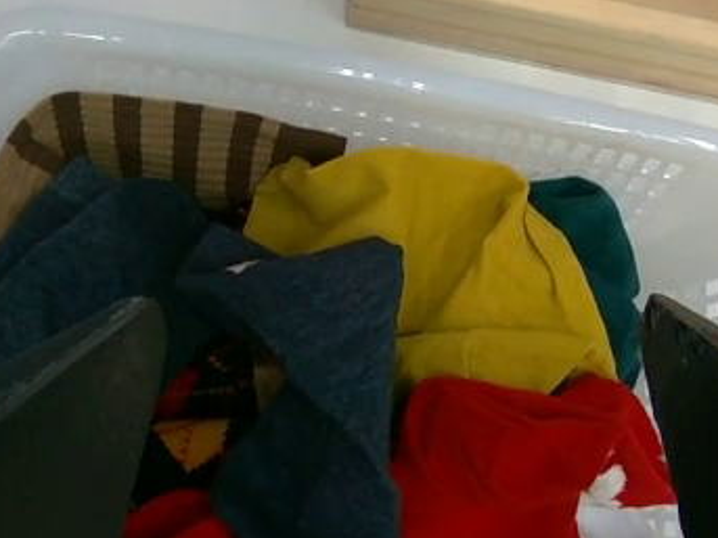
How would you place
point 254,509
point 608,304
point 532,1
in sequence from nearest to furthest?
point 254,509 < point 608,304 < point 532,1

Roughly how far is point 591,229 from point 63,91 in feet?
0.75

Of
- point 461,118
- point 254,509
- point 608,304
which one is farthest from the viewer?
point 608,304

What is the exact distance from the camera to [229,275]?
0.961 ft

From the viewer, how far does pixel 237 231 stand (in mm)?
368

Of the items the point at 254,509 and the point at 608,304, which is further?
the point at 608,304

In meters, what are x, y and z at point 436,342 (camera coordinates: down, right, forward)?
(0.028, 0.030, 0.322)

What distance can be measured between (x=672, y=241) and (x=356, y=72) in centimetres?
16.9

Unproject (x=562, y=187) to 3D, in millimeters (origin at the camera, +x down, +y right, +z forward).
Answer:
(-36, 89, 352)

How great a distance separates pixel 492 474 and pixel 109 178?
18.6cm

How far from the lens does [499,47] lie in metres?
0.43

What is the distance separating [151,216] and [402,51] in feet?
0.60

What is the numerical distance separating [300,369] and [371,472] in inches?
1.63

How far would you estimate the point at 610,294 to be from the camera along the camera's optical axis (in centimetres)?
35.5

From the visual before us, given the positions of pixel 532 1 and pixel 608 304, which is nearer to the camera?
pixel 608 304

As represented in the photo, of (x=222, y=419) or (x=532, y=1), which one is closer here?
(x=222, y=419)

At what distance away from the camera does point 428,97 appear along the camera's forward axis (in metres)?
0.32

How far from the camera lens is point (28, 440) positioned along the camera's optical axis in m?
0.10

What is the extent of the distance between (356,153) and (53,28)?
0.12 meters

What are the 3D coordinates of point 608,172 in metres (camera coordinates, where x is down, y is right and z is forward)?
(-0.042, 0.108, 0.349)

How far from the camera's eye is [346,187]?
13.14 inches

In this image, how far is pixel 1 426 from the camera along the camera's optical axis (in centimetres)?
9.5

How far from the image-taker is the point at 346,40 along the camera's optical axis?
1.437ft
